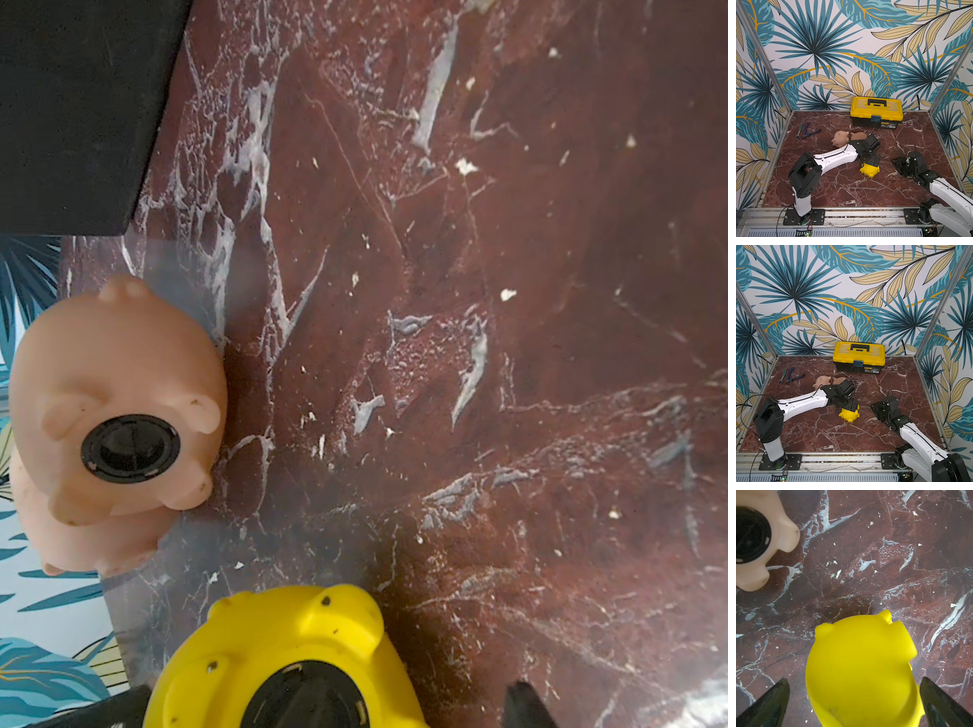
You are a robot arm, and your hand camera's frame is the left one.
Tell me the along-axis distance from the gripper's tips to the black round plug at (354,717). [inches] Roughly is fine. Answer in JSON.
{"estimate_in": 2}

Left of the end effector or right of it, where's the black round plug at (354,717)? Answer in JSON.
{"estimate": "left"}

